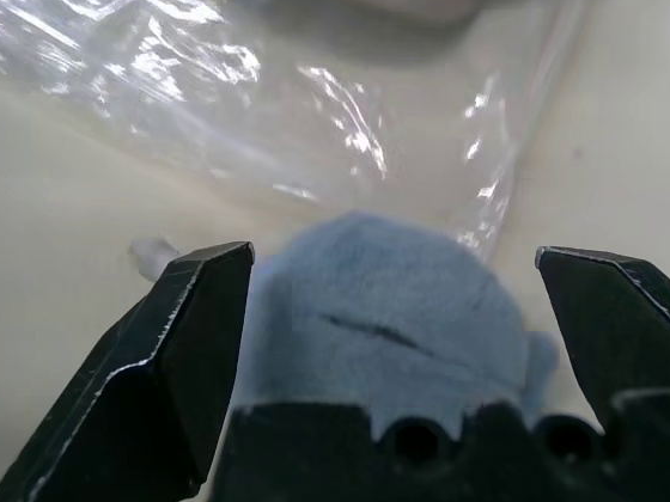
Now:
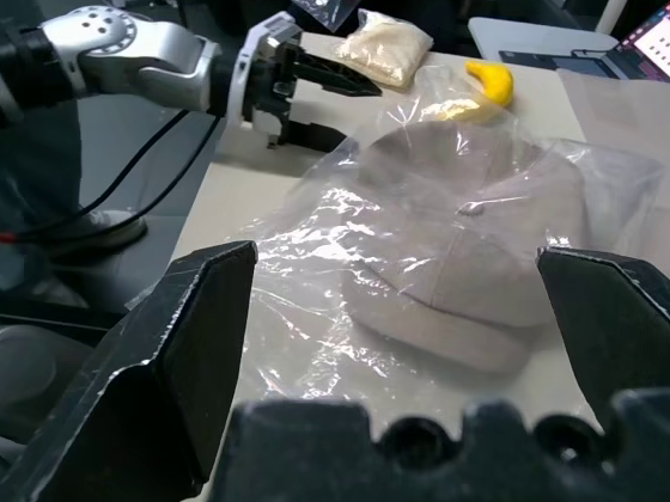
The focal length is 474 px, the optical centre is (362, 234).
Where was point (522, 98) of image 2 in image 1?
out of view
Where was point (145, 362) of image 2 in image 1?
on the gripper
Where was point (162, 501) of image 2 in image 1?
on the gripper
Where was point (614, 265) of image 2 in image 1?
on the gripper
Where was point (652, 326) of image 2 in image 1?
on the gripper
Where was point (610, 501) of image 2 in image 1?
on the gripper
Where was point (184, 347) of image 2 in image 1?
on the gripper
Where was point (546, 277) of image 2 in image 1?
on the gripper
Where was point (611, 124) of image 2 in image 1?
out of view
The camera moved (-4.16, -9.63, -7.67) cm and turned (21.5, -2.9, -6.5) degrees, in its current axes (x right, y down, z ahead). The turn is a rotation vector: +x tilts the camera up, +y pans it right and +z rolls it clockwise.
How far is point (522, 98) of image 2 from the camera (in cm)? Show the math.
Same point in image 1: out of view, so can't triangulate
Depth by eye ≈ 58.0 cm
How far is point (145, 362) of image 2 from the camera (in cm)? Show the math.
Same point in image 1: it moves with the camera, so can't triangulate
Depth by eye ≈ 5.6 cm
